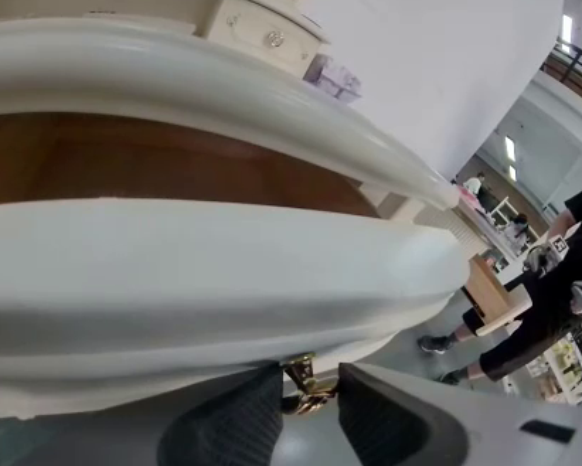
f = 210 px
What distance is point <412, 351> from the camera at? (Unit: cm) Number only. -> 104.9
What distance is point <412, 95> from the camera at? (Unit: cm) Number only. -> 61.3
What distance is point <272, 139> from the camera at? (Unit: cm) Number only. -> 9.0
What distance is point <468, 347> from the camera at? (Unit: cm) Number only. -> 123.6
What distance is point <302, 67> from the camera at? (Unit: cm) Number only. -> 33.0
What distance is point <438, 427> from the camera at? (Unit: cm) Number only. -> 3.5
